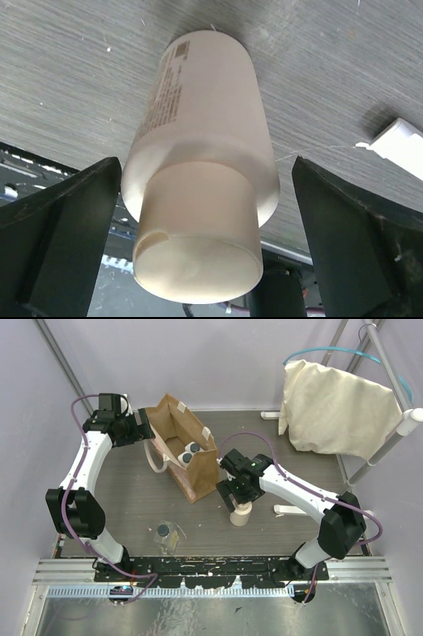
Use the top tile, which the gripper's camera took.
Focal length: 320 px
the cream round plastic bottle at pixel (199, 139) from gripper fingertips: 2.8 centimetres
